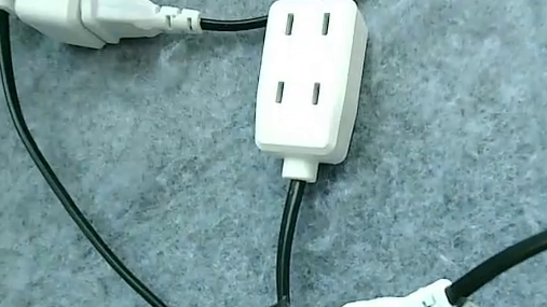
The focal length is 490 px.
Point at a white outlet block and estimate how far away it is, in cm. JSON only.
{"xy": [309, 74], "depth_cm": 16.7}
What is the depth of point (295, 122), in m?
0.169
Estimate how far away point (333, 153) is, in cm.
17.2
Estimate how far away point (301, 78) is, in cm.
16.7
